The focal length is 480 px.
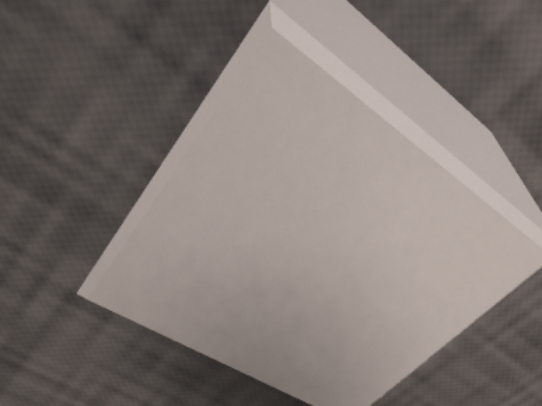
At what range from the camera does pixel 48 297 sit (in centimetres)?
13.3

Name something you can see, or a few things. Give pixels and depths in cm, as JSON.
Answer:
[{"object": "block", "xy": [324, 213], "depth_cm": 5.7}]

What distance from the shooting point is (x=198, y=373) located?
141 millimetres

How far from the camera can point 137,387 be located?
5.78 inches

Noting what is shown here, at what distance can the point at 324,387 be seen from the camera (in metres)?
0.072

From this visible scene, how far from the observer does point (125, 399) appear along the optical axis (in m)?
0.150
